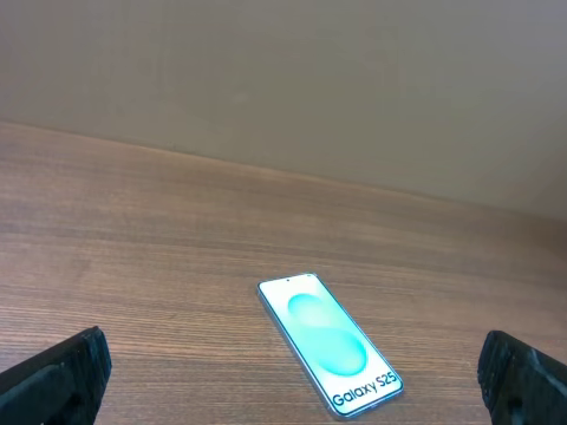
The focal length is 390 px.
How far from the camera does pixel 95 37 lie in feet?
1.670

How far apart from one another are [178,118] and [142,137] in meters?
0.064

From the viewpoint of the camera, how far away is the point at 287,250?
44.5cm

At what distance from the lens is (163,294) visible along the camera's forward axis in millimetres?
342

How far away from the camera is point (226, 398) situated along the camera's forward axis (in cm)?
27.0

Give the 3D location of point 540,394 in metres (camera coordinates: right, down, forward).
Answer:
(0.049, 0.035, 0.070)

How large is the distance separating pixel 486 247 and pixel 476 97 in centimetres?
24.4

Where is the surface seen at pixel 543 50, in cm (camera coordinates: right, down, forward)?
(40.8, -25.5, 57.7)

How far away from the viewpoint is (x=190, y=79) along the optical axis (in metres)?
0.550

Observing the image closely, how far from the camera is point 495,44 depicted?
56.5 cm

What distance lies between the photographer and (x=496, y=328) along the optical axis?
408 mm

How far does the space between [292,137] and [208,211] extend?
21.0 cm

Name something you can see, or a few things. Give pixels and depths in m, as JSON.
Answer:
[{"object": "plain tan wall", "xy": [300, 82], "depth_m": 0.567}]

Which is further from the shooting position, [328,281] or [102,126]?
[102,126]

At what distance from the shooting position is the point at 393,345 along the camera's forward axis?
351 mm

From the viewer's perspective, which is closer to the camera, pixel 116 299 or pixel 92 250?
pixel 116 299

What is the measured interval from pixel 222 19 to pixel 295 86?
0.135m

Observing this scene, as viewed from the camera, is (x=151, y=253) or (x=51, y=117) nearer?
(x=151, y=253)
